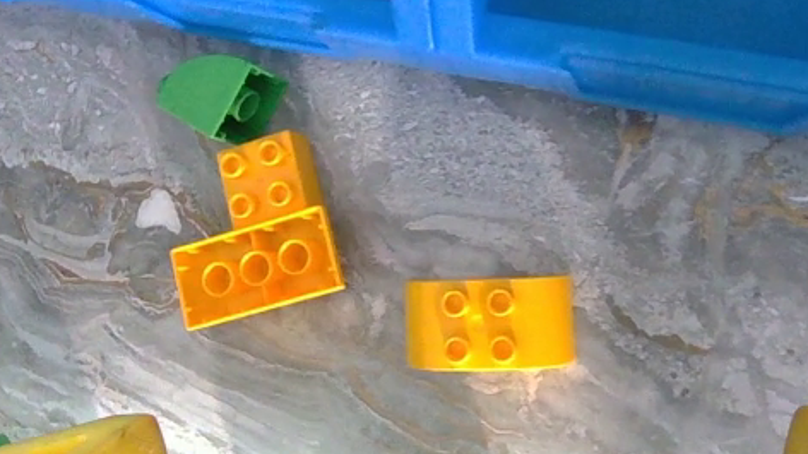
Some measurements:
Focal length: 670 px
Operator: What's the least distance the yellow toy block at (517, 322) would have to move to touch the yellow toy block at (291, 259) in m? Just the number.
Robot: 0.023
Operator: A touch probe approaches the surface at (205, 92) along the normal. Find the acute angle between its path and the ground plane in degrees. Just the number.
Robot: 90
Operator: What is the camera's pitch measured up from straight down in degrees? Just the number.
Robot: 16
